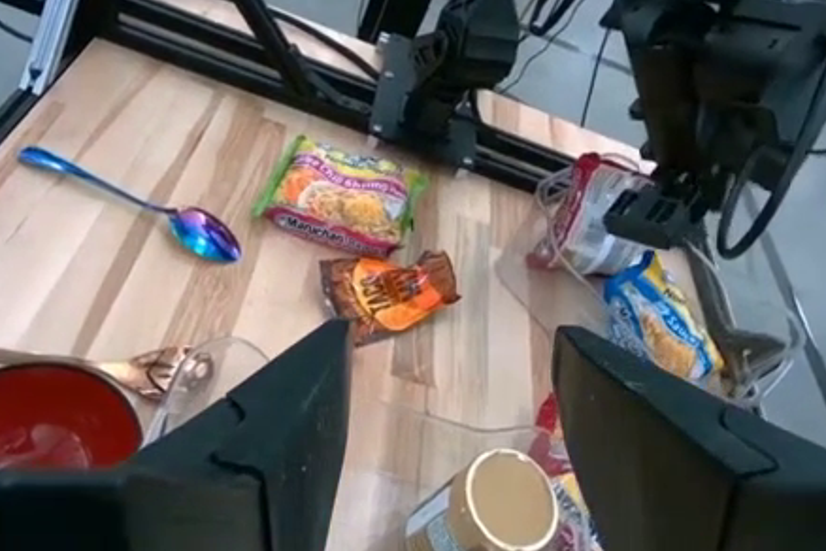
If the hand keeps moving straight where it points, how far until the fingertips are level with the copper spoon at (x=144, y=374)? -> 27 cm
Which horizontal and vertical shift centers the end effector on the copper spoon at (x=144, y=374)? -> left: 19 cm, then down: 18 cm
